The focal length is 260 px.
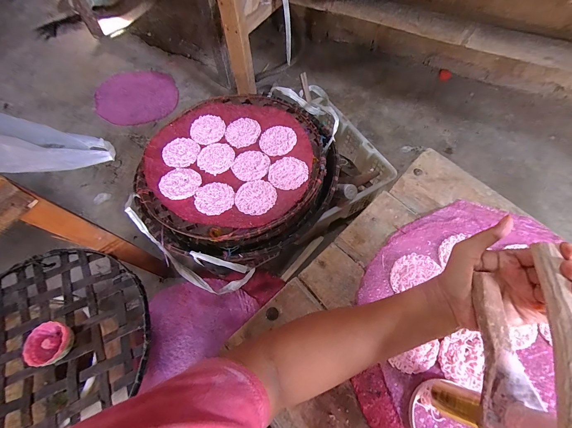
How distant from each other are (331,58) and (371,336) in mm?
1263

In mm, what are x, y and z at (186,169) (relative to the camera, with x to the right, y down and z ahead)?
(-214, -96, 568)

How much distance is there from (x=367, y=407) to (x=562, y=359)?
0.215m

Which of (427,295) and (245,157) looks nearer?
(427,295)

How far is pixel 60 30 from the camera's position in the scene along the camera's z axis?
1.409m

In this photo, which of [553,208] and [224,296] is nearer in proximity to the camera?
[224,296]

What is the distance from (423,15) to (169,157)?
71.5 centimetres

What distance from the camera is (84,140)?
1.051ft

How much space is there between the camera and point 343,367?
28.3 centimetres

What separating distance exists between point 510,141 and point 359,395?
107.0 centimetres

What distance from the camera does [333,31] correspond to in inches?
48.94

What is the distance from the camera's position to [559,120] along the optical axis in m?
1.028

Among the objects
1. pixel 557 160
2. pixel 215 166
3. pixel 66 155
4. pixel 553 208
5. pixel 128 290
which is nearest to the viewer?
pixel 66 155

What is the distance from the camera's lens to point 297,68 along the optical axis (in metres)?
1.210

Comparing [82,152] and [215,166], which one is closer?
[82,152]

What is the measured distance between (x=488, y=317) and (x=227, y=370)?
261 mm

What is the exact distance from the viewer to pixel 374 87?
3.668ft

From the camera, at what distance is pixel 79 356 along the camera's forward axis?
0.430 m

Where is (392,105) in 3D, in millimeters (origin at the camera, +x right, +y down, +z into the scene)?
(432, -440, 1068)

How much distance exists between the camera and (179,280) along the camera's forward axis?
718 mm

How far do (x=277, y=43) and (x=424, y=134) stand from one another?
82.5cm

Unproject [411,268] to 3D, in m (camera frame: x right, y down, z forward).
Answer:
(0.189, 0.083, 0.396)

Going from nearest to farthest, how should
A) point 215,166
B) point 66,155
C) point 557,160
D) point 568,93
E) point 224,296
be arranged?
point 66,155
point 215,166
point 224,296
point 557,160
point 568,93
